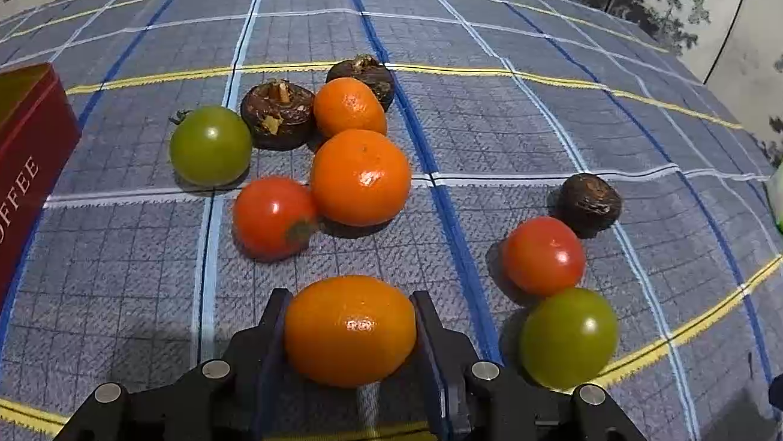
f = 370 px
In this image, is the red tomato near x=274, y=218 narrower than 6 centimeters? yes
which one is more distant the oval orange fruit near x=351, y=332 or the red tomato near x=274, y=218 red tomato
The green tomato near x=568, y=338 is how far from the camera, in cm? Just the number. 9.6
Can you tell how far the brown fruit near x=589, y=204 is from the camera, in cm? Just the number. 15.1
